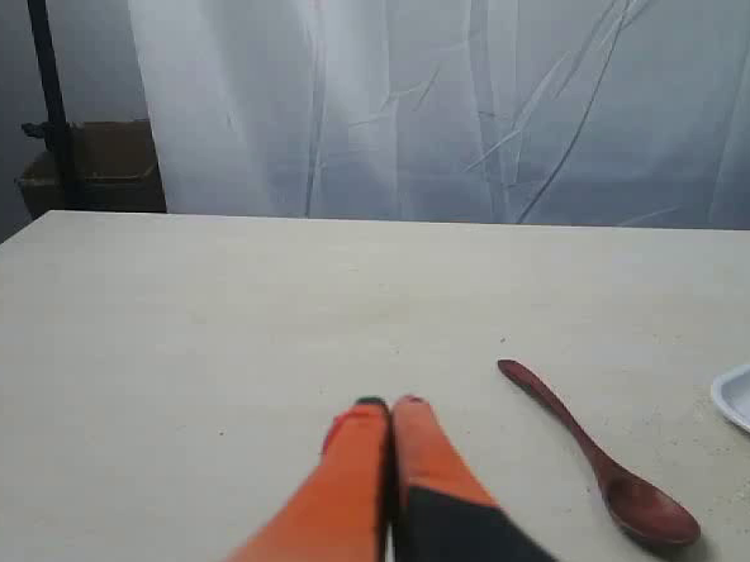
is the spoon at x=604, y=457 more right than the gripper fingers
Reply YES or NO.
YES

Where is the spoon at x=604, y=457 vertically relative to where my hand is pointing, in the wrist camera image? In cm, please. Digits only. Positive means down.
15.6

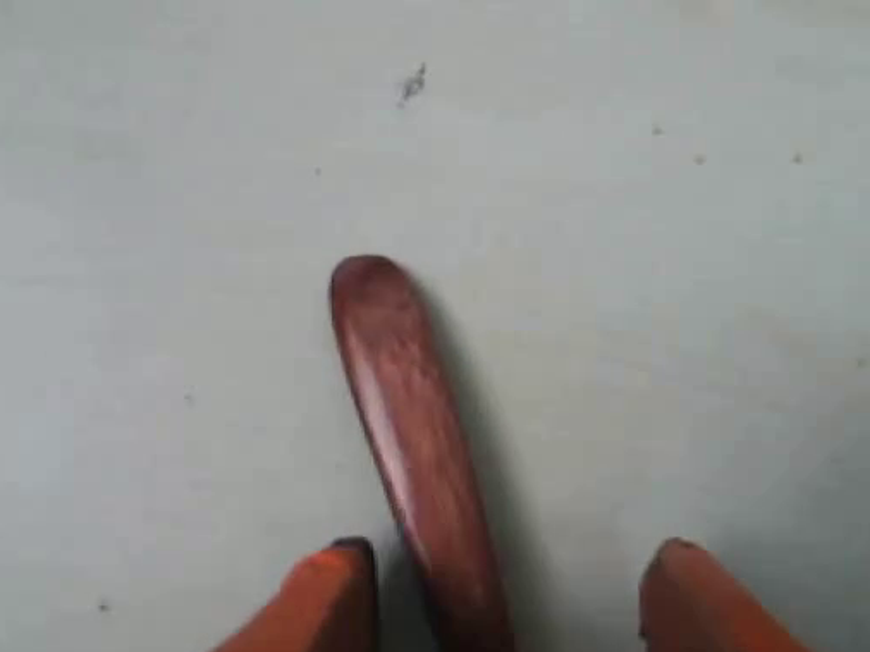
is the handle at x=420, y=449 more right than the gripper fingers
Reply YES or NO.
NO

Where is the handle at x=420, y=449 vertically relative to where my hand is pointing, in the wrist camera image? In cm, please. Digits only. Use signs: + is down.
-1.9

